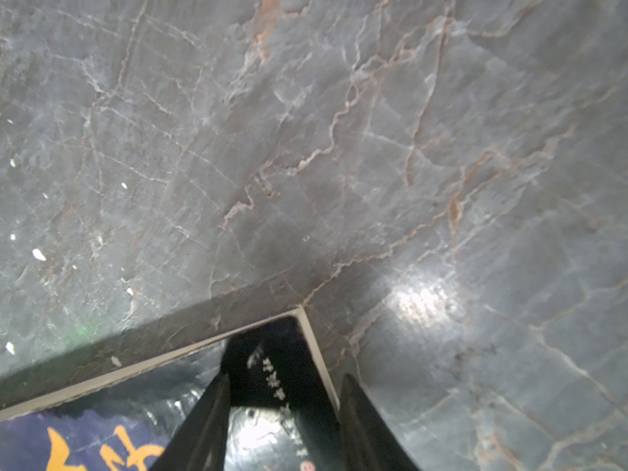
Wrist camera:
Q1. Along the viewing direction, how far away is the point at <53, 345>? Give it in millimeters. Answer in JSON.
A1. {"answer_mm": 116}

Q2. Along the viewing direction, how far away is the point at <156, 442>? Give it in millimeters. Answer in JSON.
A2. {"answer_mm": 109}

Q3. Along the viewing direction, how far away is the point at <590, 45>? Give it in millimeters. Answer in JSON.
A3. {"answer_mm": 90}

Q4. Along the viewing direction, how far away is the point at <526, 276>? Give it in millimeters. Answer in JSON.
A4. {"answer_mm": 101}

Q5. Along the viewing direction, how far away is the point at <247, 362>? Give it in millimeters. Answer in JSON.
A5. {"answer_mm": 106}

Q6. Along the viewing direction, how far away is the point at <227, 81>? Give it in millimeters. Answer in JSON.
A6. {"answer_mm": 96}

